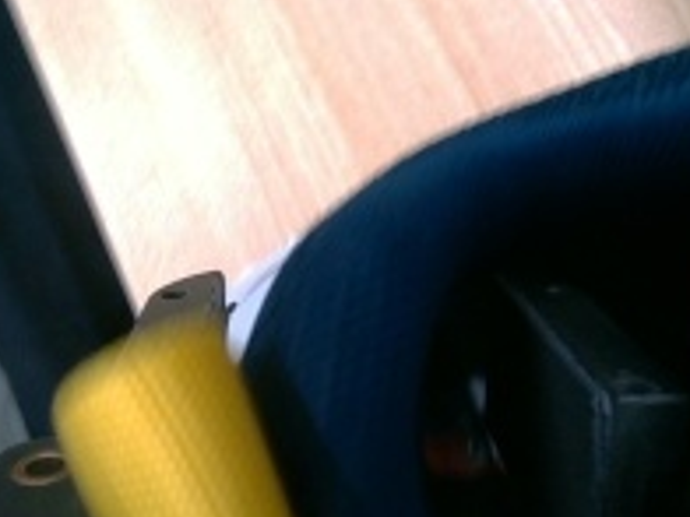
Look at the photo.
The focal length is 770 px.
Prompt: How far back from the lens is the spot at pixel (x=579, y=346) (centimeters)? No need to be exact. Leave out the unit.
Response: 8

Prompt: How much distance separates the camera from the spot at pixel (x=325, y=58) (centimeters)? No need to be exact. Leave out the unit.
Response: 17

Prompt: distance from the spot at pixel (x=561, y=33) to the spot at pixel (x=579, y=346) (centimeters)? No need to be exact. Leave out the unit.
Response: 11

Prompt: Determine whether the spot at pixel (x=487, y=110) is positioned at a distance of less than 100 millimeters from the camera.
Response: no

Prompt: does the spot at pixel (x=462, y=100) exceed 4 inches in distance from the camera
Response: yes

